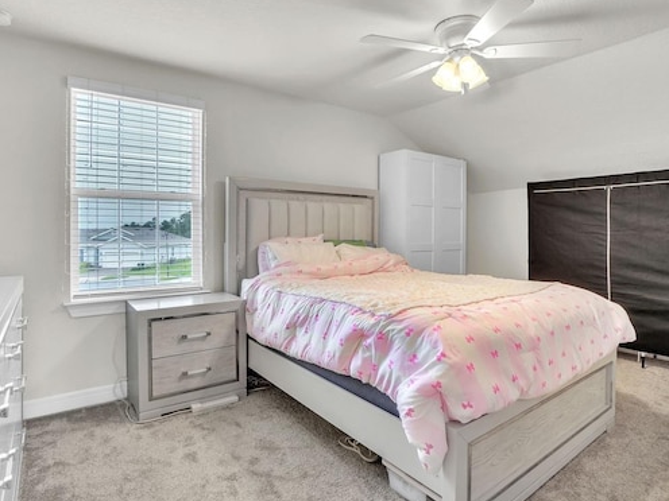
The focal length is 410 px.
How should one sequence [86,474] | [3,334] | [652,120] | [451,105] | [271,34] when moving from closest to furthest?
[3,334], [86,474], [271,34], [652,120], [451,105]

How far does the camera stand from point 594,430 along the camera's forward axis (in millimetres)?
2222

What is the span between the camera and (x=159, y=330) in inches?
100

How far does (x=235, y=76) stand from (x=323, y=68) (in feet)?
2.36

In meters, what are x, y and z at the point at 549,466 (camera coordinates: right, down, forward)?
(0.99, 1.00, 1.92)

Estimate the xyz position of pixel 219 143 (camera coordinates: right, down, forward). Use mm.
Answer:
(-941, -878, 3281)

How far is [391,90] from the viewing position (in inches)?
141

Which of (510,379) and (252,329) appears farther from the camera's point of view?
(252,329)

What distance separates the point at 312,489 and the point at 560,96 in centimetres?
333

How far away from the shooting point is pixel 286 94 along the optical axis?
3.64 m

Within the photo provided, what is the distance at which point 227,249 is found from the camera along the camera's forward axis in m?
3.22

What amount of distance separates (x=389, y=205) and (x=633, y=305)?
241 cm

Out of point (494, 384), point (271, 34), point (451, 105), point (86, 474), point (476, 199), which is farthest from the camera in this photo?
point (476, 199)

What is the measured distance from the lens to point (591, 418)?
221 centimetres

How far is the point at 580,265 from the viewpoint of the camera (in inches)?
160

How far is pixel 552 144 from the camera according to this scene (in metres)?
3.79

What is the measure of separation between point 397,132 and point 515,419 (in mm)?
3481

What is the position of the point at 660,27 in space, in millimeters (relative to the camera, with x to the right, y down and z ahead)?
(2008, -1379, 2456)

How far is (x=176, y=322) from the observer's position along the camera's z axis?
2.60m

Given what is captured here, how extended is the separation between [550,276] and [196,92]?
3.88 metres

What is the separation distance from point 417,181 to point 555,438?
2757 mm

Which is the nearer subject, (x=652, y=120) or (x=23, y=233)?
(x=23, y=233)

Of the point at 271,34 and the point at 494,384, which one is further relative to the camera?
the point at 271,34
